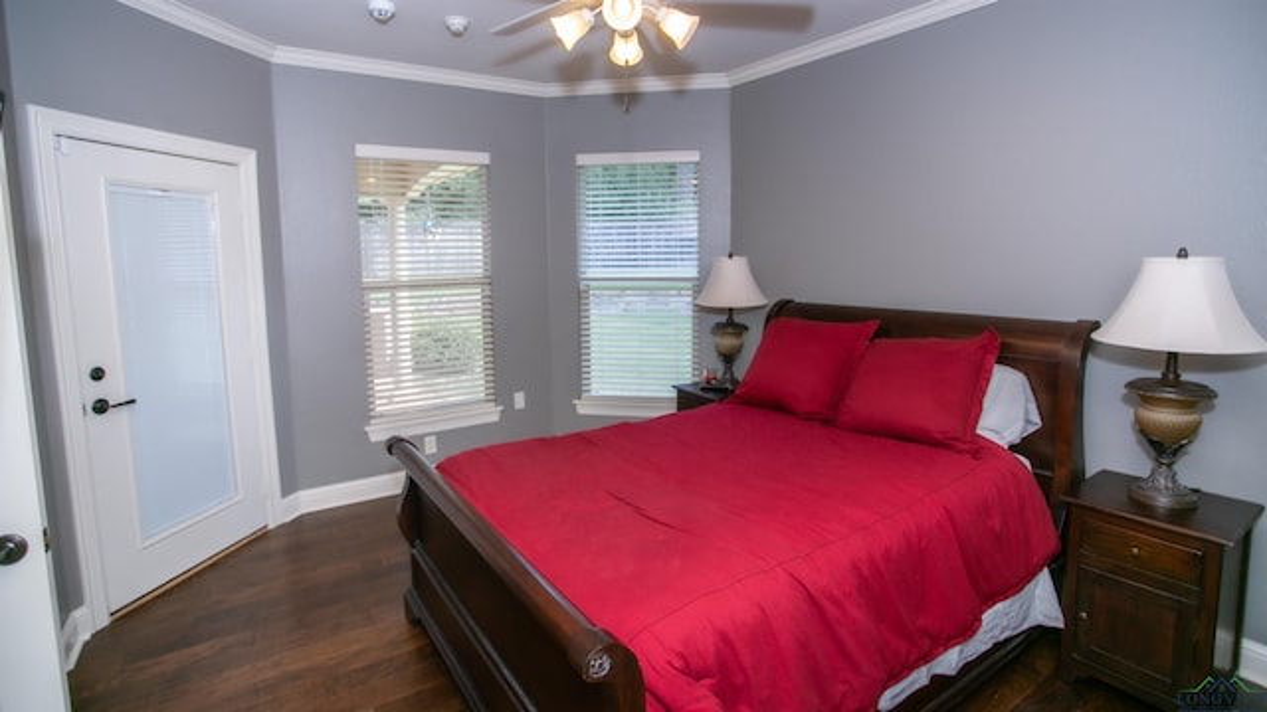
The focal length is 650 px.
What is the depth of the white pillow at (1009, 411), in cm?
268.9
